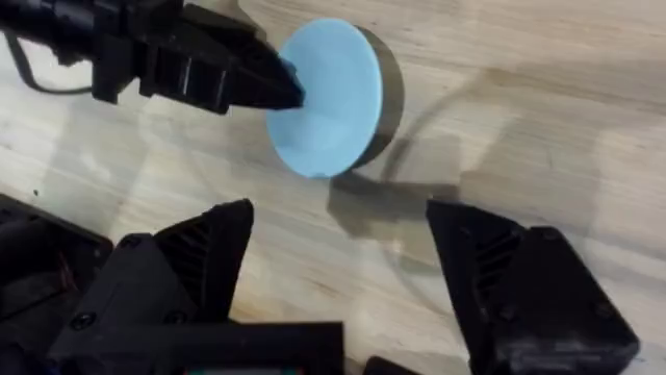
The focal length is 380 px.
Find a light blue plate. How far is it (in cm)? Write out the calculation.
Position in the image: (323, 133)
Edges: (311, 177), (342, 20)
Span in pixels = √((342 - 311)² + (177 - 20)²) = 160 px
Actual span ≈ 12.0 cm
Depth = focal length · actual span / span in pixels = 380 · 12.0 / 160 = 28.5 cm
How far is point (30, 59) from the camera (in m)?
0.40
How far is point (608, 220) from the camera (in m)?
0.25
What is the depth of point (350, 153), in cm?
29.2
